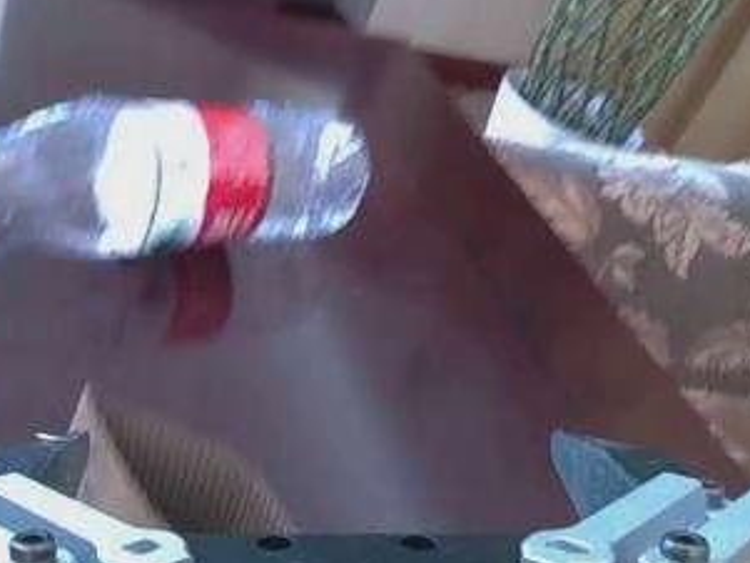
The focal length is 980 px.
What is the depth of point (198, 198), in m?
0.418
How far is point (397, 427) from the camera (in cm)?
39.8
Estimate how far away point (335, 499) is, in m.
0.358
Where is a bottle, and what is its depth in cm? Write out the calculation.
Position in the image: (100, 175)
Opposite edges: (139, 100), (139, 255)
Size in pixels = 255 - 100 = 155 px
Real size ≈ 6.6 cm
Distance = focal length * real size / size in pixels = 980 * 6.6 / 155 = 41.7 cm
